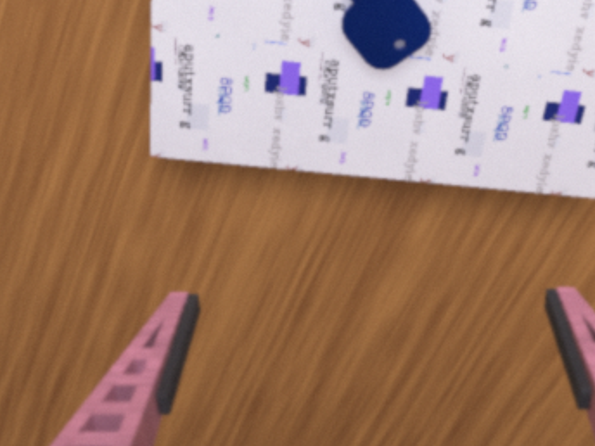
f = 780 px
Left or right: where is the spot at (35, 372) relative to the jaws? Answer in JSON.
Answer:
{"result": "left"}
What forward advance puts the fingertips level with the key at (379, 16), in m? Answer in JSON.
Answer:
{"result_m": 0.14}
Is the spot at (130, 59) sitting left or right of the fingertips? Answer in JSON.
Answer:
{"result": "left"}
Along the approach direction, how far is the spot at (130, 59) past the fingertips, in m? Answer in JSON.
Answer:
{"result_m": 0.16}
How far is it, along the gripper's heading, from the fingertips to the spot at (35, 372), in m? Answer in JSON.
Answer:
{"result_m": 0.16}
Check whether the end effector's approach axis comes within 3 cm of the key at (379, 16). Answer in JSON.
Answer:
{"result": true}
